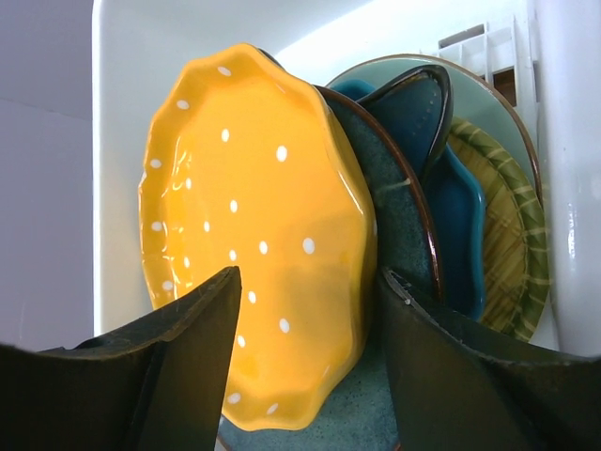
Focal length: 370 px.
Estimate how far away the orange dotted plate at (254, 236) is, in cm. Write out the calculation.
Physical span: about 17.4 cm
Edges: (249, 45), (266, 428)
Span in the image = sqrt((266 - 249)^2 + (428 - 45)^2) = 383 px
Distance = focal length * physical span / span in the image = 370 * 17.4 / 383 = 16.8 cm
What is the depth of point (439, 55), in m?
0.231
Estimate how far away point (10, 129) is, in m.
0.562
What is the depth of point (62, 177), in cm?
61.0
